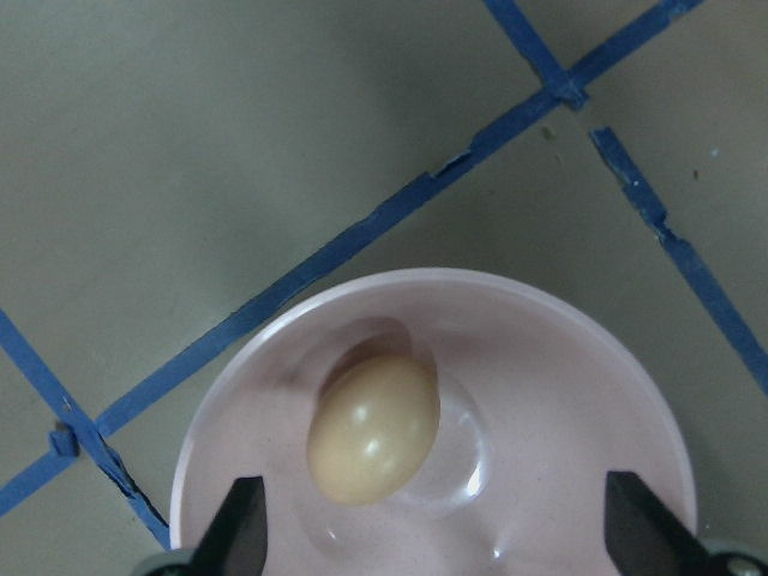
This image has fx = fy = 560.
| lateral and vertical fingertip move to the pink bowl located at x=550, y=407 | 2 inches right, 0 inches up |
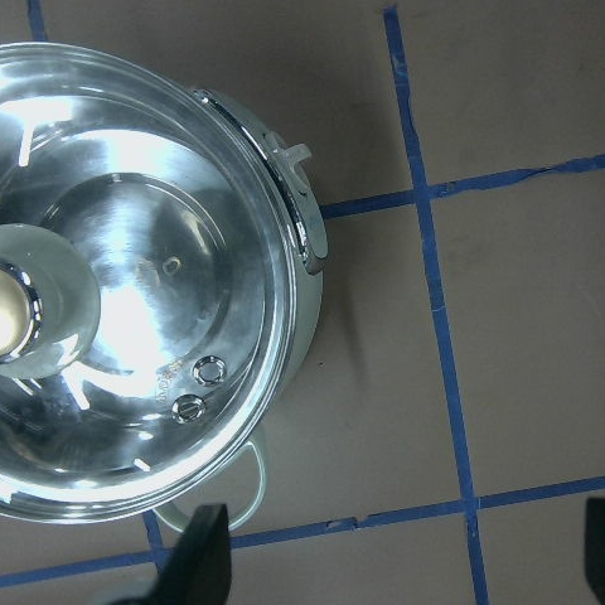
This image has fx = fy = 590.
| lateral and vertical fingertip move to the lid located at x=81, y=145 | 7 inches left, 5 inches up |
